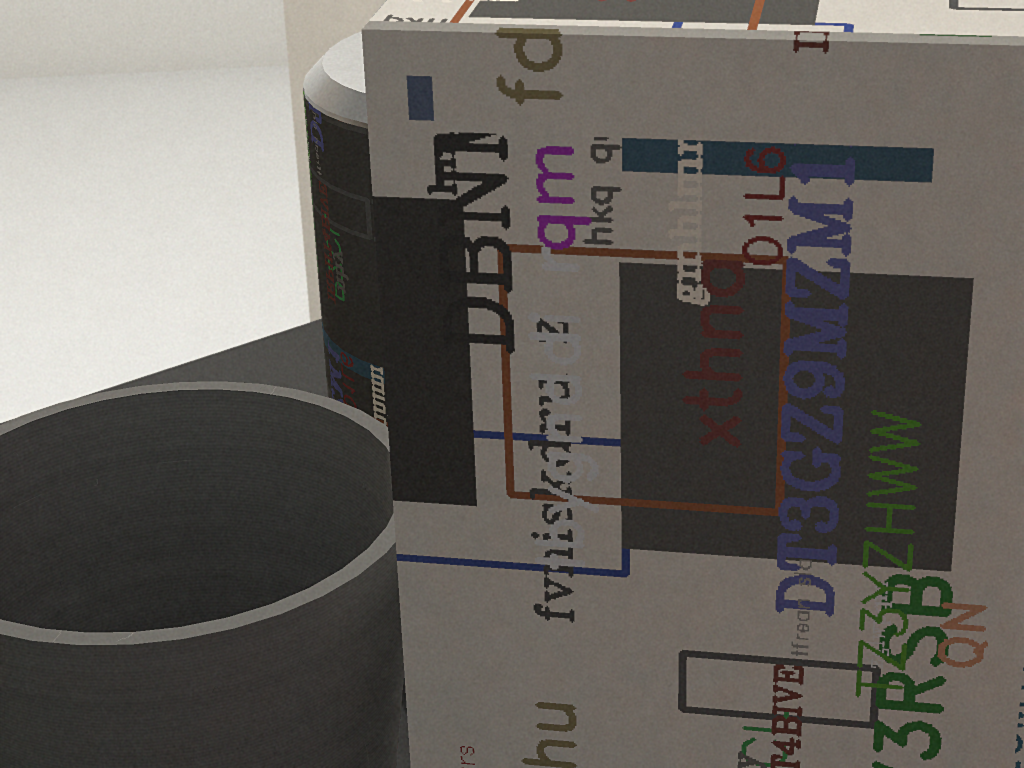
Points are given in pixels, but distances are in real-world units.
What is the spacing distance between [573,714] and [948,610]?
0.05 meters

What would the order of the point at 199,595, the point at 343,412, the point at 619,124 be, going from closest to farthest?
the point at 619,124, the point at 343,412, the point at 199,595

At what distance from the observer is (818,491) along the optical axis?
251 millimetres

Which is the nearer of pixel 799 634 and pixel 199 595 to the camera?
pixel 799 634

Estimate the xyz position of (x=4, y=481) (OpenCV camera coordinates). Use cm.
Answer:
(-8.1, 1.6, 32.4)

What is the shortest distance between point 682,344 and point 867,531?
0.03m

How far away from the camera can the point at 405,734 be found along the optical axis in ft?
1.31

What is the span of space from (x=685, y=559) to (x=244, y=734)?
6.9 centimetres

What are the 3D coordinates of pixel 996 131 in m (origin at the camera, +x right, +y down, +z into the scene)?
(0.054, -0.028, 0.226)

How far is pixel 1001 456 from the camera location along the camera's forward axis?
9.59 inches

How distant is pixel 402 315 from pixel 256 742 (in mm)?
70

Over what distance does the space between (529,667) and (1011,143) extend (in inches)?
3.75

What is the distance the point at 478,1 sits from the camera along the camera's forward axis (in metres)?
0.24

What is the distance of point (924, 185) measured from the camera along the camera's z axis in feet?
0.76

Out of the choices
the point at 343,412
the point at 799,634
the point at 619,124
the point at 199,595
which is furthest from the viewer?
the point at 199,595

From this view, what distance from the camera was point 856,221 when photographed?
0.23 m

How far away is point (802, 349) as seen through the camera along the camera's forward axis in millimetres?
242

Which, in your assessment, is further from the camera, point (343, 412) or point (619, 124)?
point (343, 412)

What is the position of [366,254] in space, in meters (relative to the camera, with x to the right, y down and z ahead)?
(-0.028, -0.025, 0.385)

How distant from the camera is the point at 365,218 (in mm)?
382

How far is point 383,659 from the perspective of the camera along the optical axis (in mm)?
297

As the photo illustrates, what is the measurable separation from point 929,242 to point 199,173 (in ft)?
9.62

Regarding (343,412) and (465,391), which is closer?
(465,391)
